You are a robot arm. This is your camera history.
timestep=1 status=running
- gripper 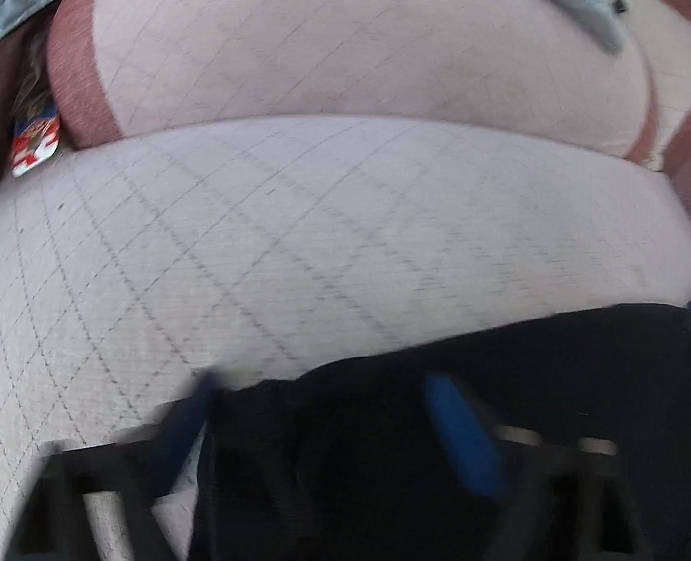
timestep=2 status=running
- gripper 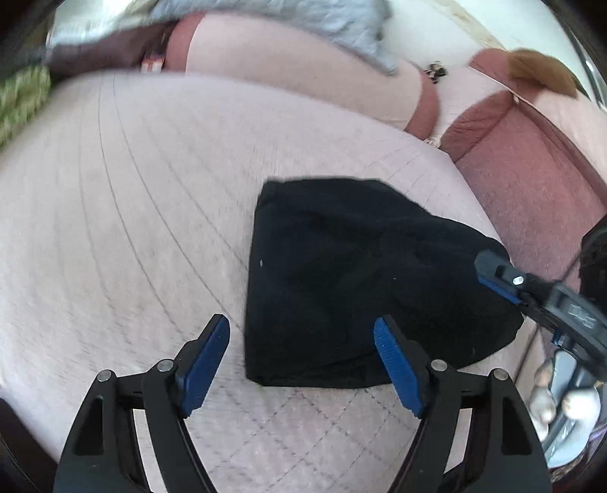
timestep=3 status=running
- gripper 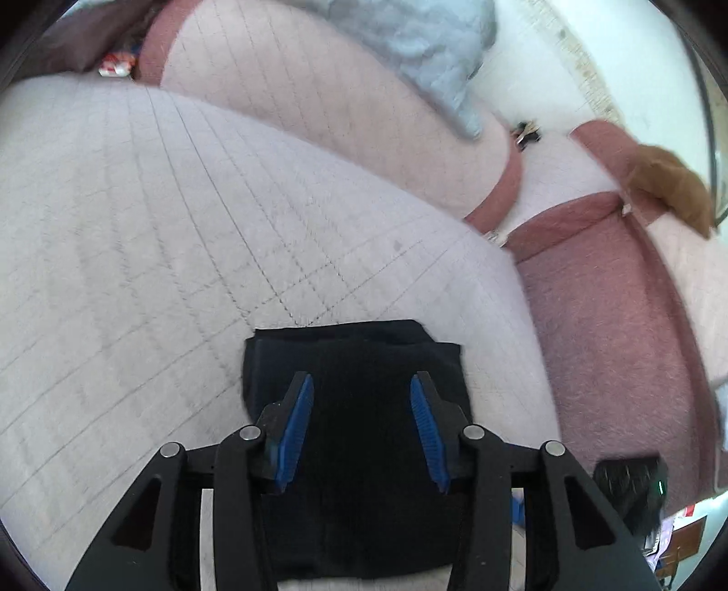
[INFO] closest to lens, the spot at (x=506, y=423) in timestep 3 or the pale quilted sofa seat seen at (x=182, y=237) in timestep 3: The pale quilted sofa seat seen at (x=182, y=237) in timestep 3
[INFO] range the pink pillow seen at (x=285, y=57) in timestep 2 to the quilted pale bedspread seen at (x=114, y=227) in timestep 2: 519 millimetres
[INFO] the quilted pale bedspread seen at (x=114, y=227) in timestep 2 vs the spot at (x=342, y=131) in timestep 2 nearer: The quilted pale bedspread seen at (x=114, y=227) in timestep 2
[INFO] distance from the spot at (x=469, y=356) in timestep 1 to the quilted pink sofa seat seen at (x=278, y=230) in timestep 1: 109 millimetres
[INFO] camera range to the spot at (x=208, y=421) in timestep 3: 141 millimetres
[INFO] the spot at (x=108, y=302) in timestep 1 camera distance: 125 millimetres
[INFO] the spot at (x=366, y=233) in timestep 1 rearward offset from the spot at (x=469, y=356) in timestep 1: 42 millimetres
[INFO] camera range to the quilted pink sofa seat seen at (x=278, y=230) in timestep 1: 156 millimetres
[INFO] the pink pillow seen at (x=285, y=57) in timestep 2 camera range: 399 millimetres
